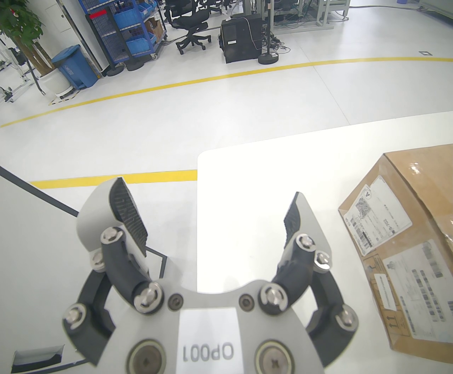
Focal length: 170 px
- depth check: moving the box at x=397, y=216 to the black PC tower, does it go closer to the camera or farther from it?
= farther
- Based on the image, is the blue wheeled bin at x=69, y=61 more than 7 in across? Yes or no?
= yes
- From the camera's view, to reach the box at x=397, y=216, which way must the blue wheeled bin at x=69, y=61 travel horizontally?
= right
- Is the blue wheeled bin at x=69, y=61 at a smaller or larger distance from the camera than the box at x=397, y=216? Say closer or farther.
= farther
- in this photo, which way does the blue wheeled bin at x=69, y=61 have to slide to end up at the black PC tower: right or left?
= right
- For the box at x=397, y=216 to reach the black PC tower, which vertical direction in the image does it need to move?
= up
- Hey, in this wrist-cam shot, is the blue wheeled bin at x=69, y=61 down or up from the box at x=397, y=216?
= up
